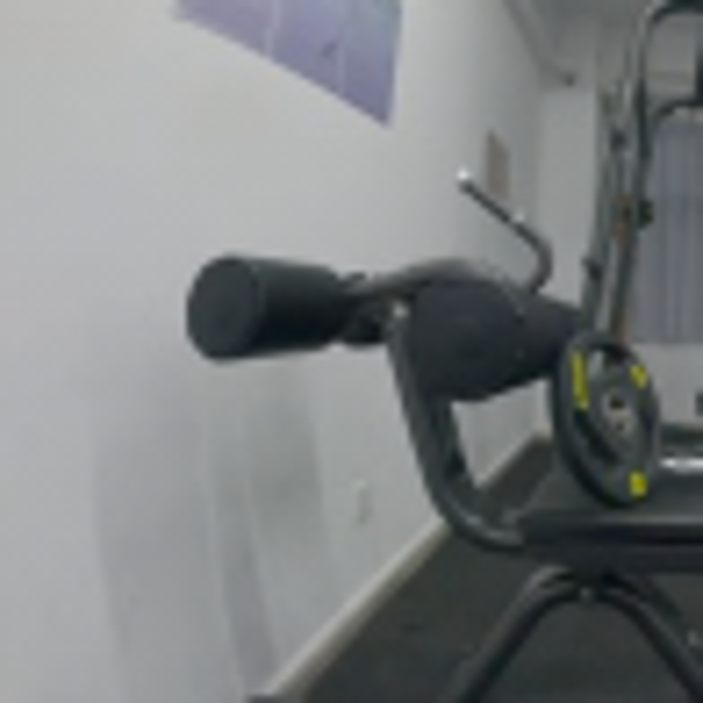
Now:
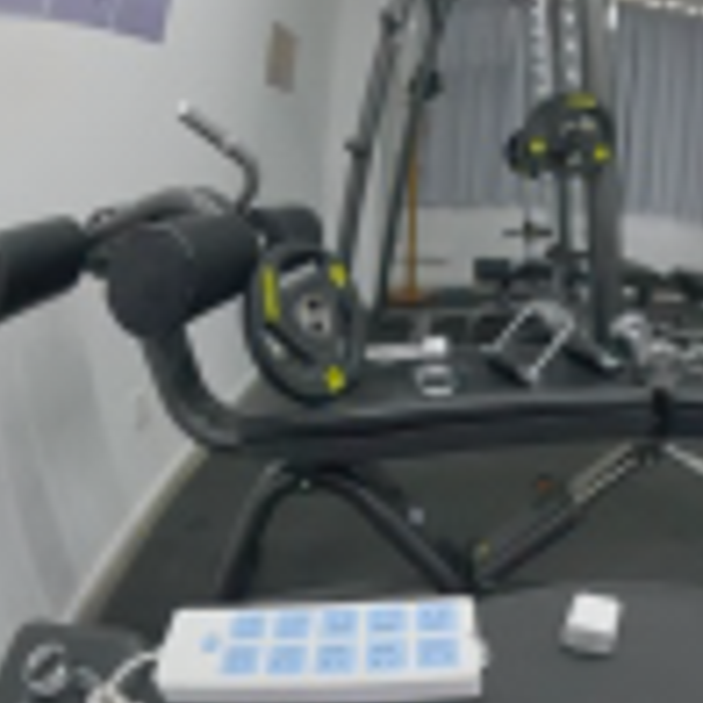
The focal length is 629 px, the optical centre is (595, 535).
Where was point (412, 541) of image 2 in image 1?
[689, 665]
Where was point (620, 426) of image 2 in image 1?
out of view
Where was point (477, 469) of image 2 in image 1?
out of view
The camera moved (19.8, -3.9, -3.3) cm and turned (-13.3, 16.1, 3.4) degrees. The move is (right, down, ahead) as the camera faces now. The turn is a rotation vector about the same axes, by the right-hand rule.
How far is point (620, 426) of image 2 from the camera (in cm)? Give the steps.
Match in image 1: out of view, so can't triangulate
Depth ≈ 97.6 cm
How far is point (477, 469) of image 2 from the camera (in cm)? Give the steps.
Match in image 1: out of view, so can't triangulate
Depth ≈ 204.8 cm
